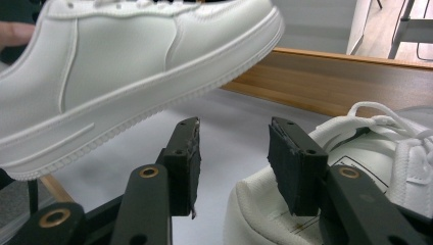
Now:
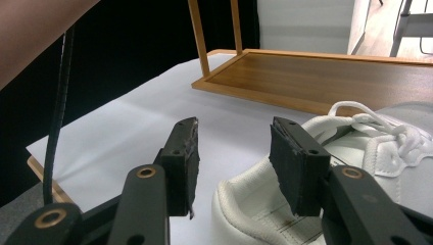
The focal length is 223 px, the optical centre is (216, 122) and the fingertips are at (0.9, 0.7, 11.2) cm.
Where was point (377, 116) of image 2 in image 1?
[399, 119]
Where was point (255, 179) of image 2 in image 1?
[269, 179]
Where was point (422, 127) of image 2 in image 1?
out of view
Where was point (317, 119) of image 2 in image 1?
[339, 119]
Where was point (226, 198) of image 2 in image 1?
[242, 198]
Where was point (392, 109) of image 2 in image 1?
[407, 112]
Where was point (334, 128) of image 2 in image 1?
[354, 129]
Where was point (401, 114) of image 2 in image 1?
[417, 118]
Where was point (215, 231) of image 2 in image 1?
[232, 230]
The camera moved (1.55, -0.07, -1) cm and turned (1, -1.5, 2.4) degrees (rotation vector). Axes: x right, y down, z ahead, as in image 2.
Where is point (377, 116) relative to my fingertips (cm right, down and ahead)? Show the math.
In image 1: (399, 119)
Lens distortion: small
Without the rotation = (399, 119) rotated by (-1, 1.5, -2.4) degrees = (409, 115)
Shift in x = 409 - 377 = 32 px
Pixels from centre = 409 - 216 = 193 px
Depth = (focal length * move right - pixels from centre * move ahead) / shift = (223 * 1.55 - 193 * (-1)) / 32 = (345.65 - (-193)) / 32 = 538.65 / 32 = 16.8 cm
Right of the camera ~ 12.3 cm
Down from the camera ~ -0.4 cm
From the fingertips = (right, down, depth) - fingertips = (12.3, -0.4, 16.8) - (0.9, 0.7, 11.2) = (11.4, -1.1, 5.6) cm
Is that point where the fingertips would close? no
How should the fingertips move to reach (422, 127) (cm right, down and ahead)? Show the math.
In image 1: out of view, so can't triangulate
Estimated depth ~ 19.3 cm
Right of the camera ~ 18.0 cm
Down from the camera ~ 0.4 cm
From the fingertips = (right, down, depth) - fingertips = (18.0, 0.4, 19.3) - (0.9, 0.7, 11.2) = (17.1, -0.3, 8.1) cm
Is that point where the fingertips would close? no
